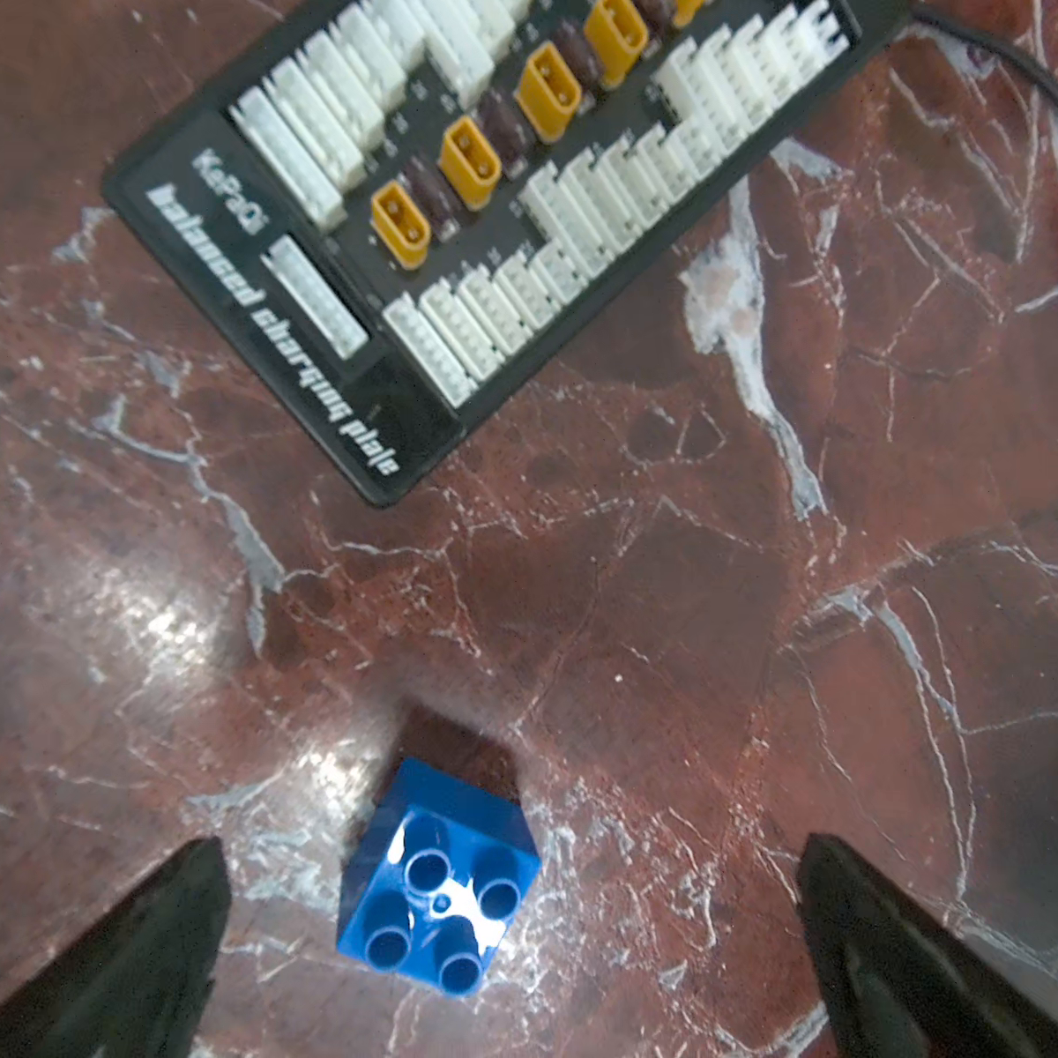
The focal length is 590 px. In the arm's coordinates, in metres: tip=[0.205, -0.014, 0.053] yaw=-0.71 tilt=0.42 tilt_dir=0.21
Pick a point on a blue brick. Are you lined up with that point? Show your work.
Blue brick: pixel (440, 880)
Where the gripper would land: (461, 735)
Error right in the picture ≈ -0.008 m
Error up in the picture ≈ -0.016 m
Picture right, in the arm's axes = (cos(yaw), sin(yaw)) = (cos(-0.71), sin(-0.71)) = (0.758, -0.652)
Picture up, in the arm's axes = (-sin(yaw), cos(yaw)) = (0.652, 0.758)
Move = error right * picture right + error up * picture up = -0.008 * (0.758, -0.652) + (-0.016) * (0.652, 0.758) = (-0.016, -0.007) m
Goal = tip + move = (0.205, -0.014) + (-0.016, -0.007) = (0.189, -0.021) m
Distance to move = sqrt((-0.016)^2 + (-0.007)^2) = 0.017 m
Lined up (within 0.02 m)? 0.017 < 0.02, so yes
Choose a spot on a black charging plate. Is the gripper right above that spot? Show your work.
Black charging plate: pixel (471, 230)
Where the gripper would land: (461, 735)
Error right in the picture ≈ 0.001 m
Error up in the picture ≈ 0.098 m
Picture right, in the arm's axes = (cos(yaw), sin(yaw)) = (cos(-0.71), sin(-0.71)) = (0.758, -0.652)
Picture up, in the arm's axes = (-sin(yaw), cos(yaw)) = (0.652, 0.758)
Move = error right * picture right + error up * picture up = 0.001 * (0.758, -0.652) + 0.098 * (0.652, 0.758) = (0.065, 0.074) m
Goal = tip + move = (0.205, -0.014) + (0.065, 0.074) = (0.270, 0.060) m
Distance to move = sqrt(0.065^2 + 0.074^2) = 0.098 m
Lined up (within 0.02 m)? 0.098 >= 0.02, so no
